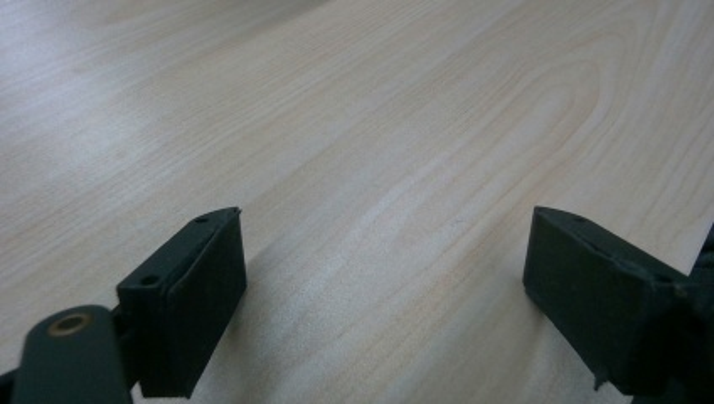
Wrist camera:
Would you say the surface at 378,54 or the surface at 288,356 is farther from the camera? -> My answer is the surface at 378,54.
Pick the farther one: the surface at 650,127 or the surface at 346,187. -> The surface at 650,127.
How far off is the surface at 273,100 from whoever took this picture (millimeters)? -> Roughly 146 millimetres from the viewpoint.
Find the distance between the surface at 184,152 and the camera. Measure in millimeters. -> It's about 131 millimetres away.
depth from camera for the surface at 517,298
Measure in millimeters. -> About 106 millimetres.
